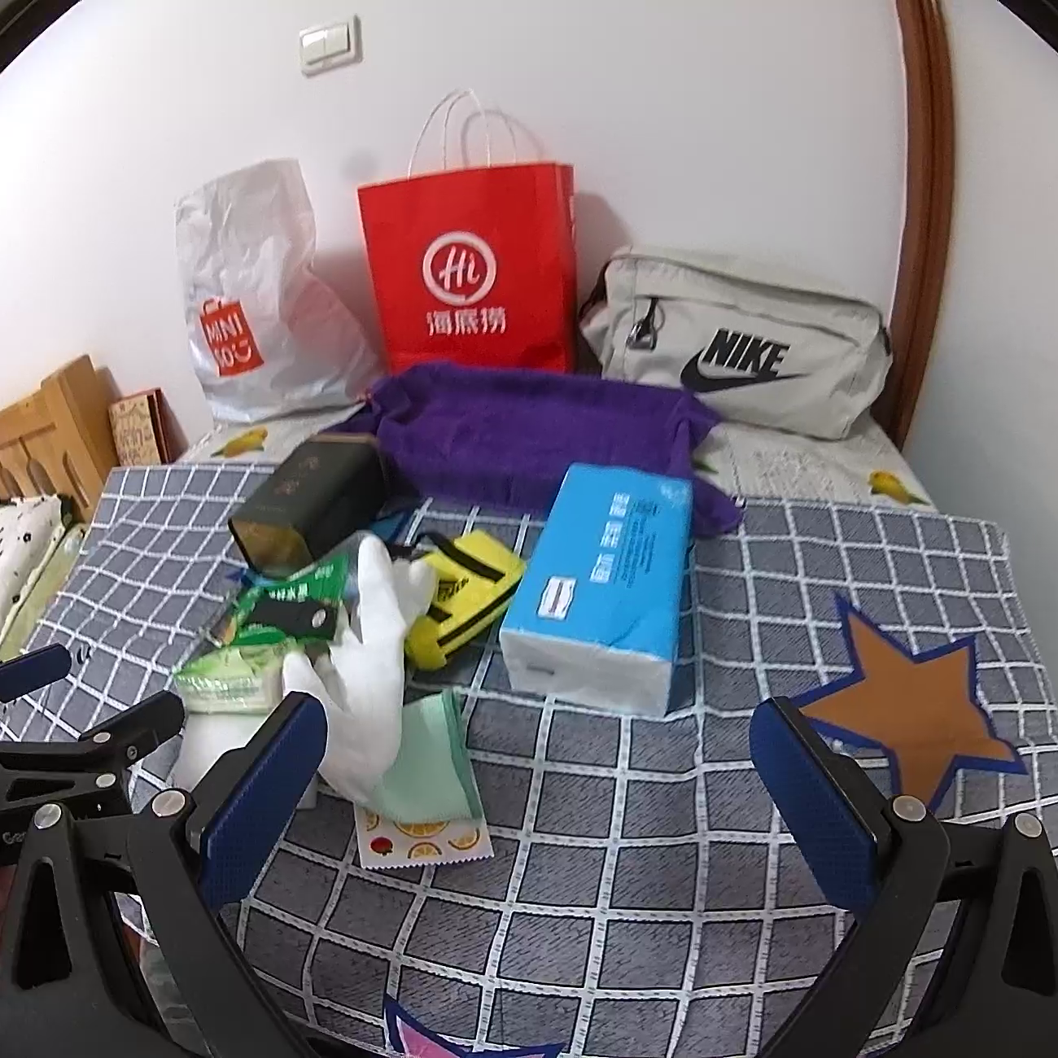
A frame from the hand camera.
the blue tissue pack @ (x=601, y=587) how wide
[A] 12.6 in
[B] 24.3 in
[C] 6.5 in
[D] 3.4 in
[D]
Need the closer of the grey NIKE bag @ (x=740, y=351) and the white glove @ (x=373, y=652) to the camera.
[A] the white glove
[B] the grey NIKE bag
[A]
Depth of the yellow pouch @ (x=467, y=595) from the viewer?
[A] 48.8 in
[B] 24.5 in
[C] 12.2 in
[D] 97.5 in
[C]
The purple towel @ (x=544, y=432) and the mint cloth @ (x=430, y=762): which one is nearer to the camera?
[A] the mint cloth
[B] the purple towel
[A]
